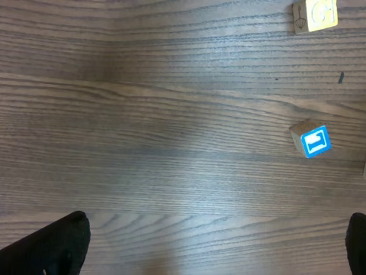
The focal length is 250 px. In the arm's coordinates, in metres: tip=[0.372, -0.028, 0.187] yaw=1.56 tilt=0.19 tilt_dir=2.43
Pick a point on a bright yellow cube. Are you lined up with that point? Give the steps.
Bright yellow cube: pixel (314, 14)
Spot straight below the gripper: (192, 115)
Error right in the picture ≈ 0.115 m
Error up in the picture ≈ 0.102 m
Picture right, in the arm's axes = (cos(yaw), sin(yaw)) = (cos(1.56), sin(1.56)) = (0.011, 1.000)
Picture up, in the arm's axes = (-sin(yaw), cos(yaw)) = (-1.000, 0.011)
Move = error right * picture right + error up * picture up = 0.115 * (0.011, 1.000) + 0.102 * (-1.000, 0.011) = (-0.101, 0.116) m
New position = tip + move = (0.372, -0.028) + (-0.101, 0.116) = (0.271, 0.088) m
Length of the move = sqrt((-0.101)^2 + 0.116^2) = 0.154 m
Lined up (within 0.02 m)? 0.154 >= 0.02, so no
